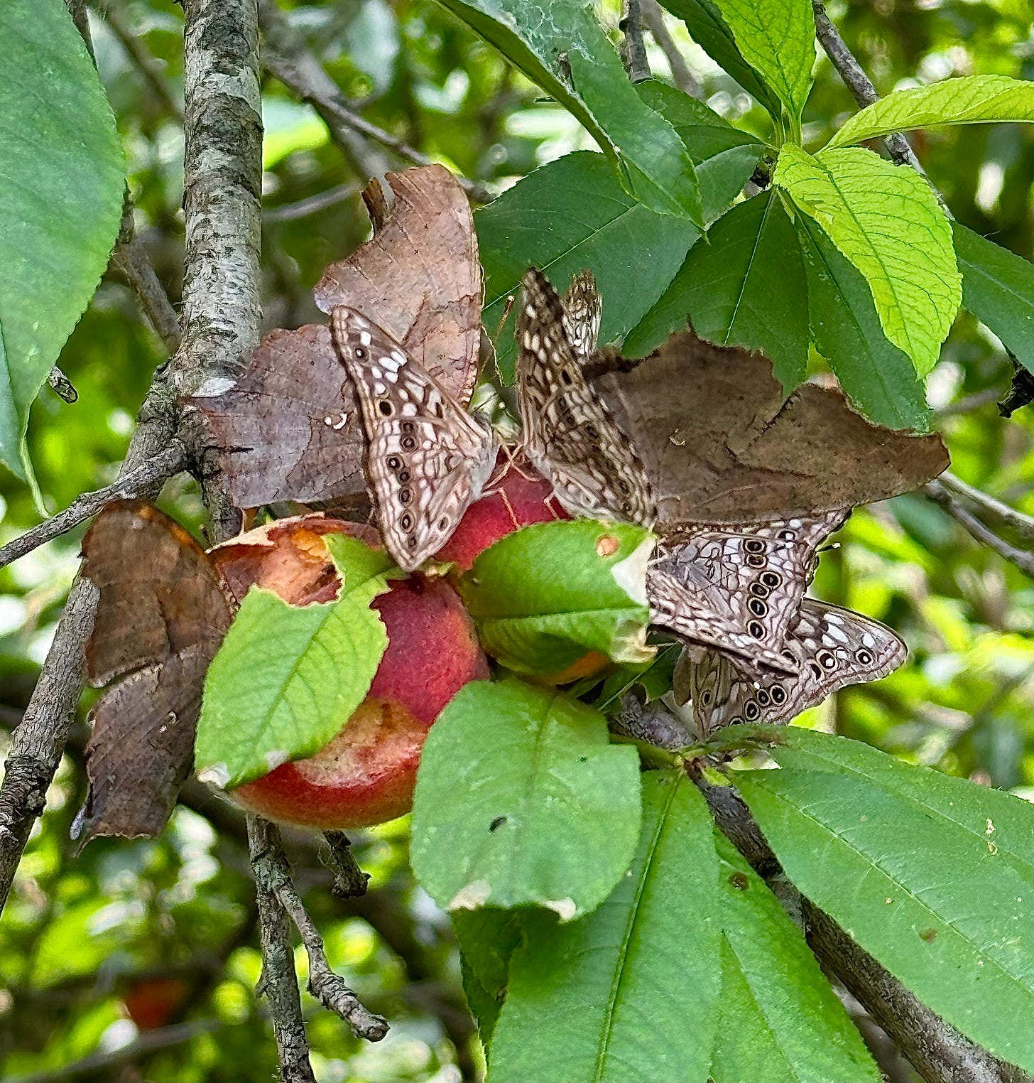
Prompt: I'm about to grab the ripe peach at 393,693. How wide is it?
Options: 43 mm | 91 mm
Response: 43 mm

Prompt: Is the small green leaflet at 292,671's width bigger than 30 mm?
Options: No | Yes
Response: No

